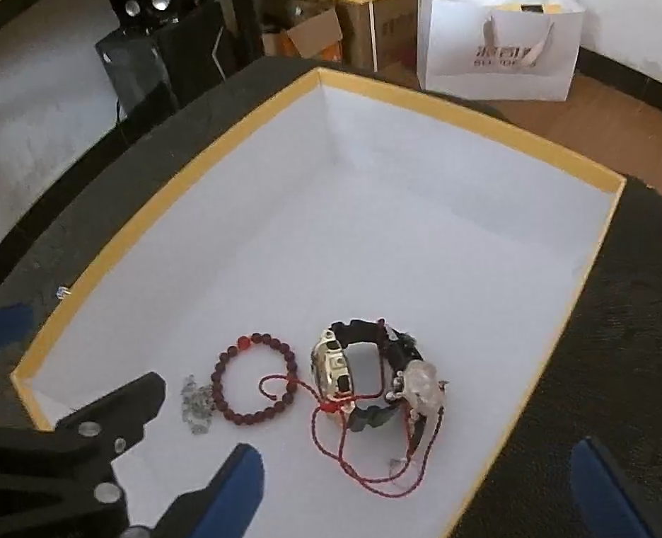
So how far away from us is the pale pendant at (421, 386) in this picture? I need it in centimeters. approx. 23.7 cm
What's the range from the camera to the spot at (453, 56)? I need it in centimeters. approx. 106.3 cm
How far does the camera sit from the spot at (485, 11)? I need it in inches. approx. 35.8 in
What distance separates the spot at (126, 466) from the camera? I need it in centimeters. approx. 27.0 cm
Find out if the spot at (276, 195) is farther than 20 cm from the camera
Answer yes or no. yes
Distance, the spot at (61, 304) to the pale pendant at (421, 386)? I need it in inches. approx. 8.8 in
